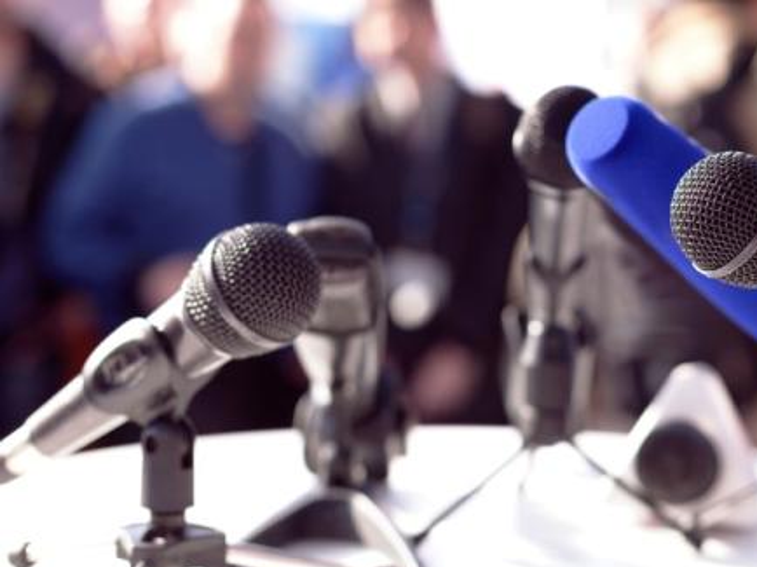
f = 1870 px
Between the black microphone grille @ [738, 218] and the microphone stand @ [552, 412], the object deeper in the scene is the microphone stand.
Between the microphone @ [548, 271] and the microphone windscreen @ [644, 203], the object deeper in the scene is the microphone.
